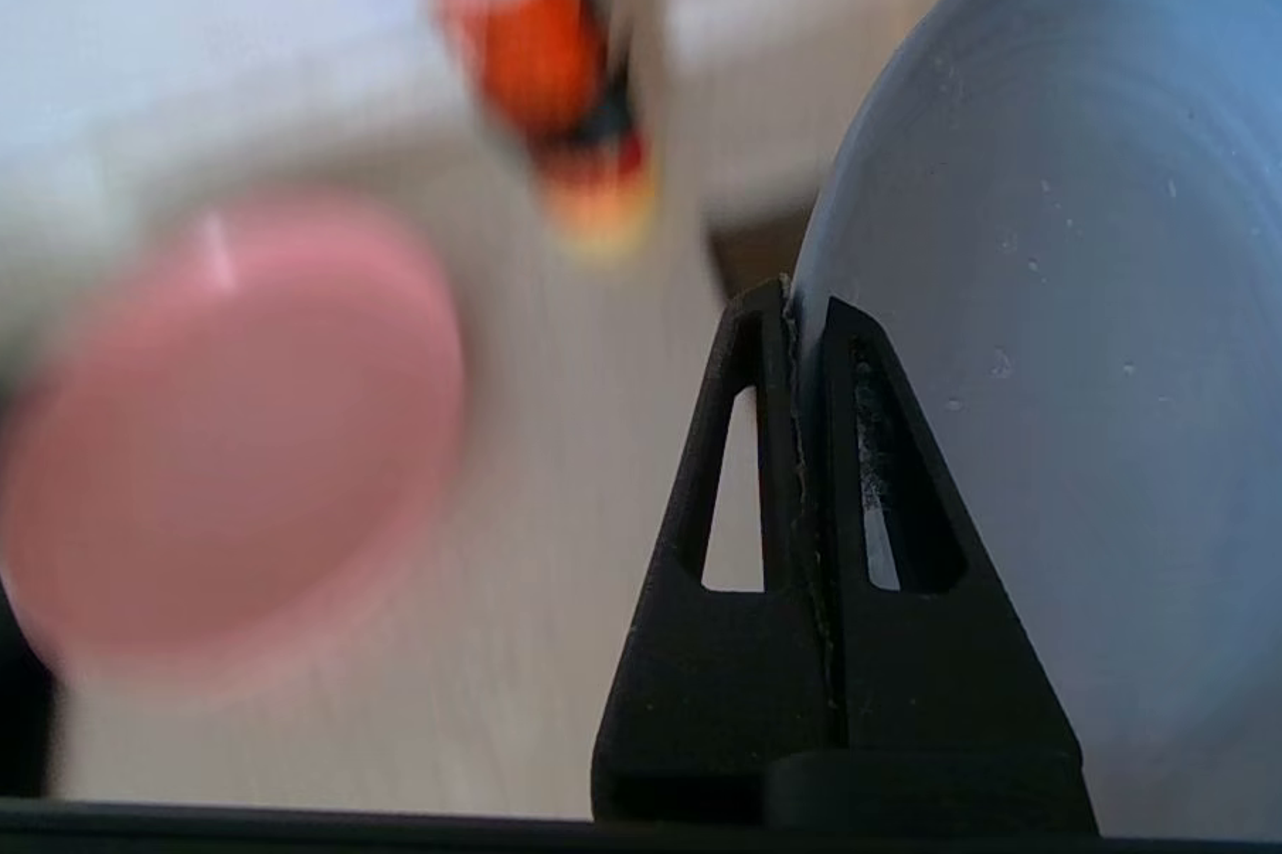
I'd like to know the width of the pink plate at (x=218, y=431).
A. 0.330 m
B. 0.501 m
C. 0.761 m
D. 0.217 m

D

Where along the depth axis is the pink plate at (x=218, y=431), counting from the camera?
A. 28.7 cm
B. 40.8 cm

B

